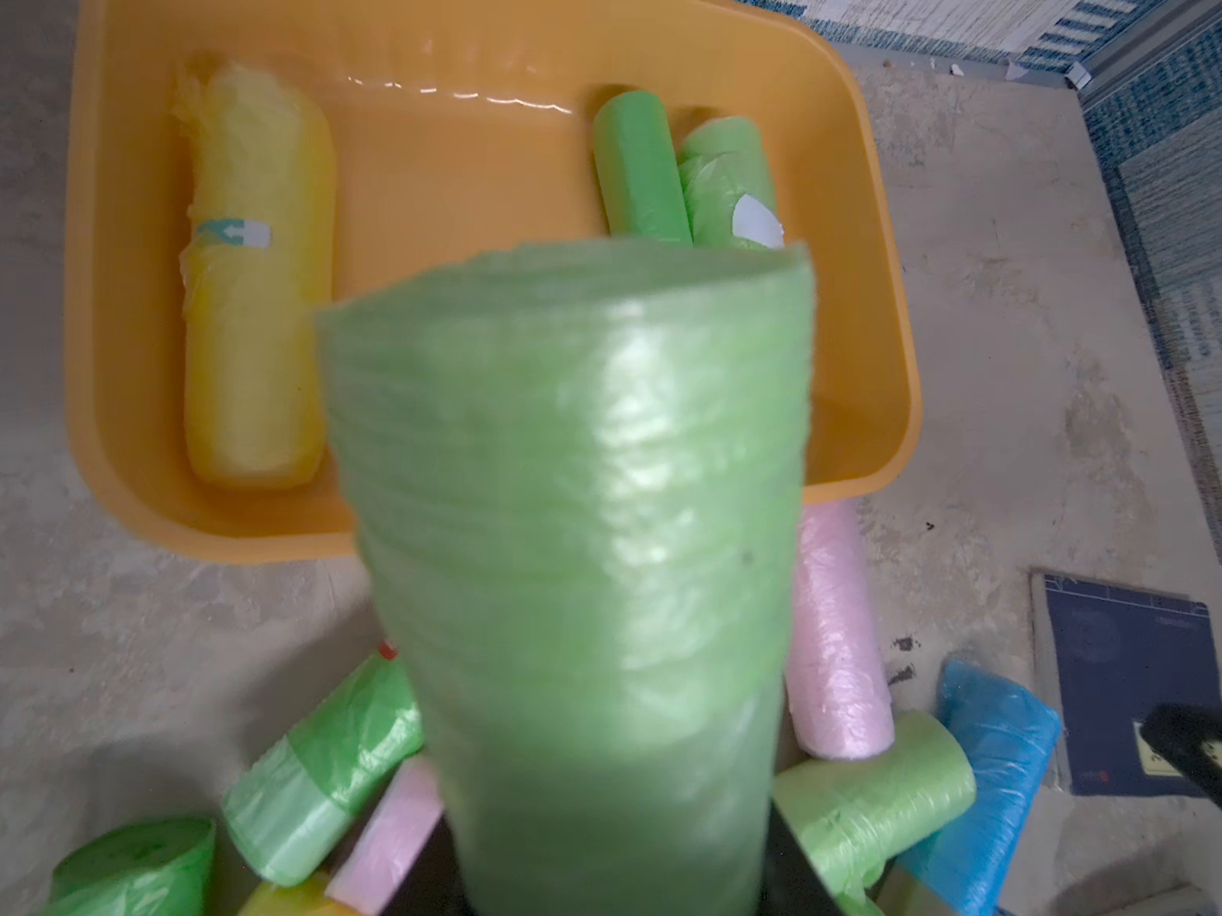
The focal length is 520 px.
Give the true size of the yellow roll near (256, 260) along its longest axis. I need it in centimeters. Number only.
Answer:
15.7
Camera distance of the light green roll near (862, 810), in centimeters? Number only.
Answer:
24.7
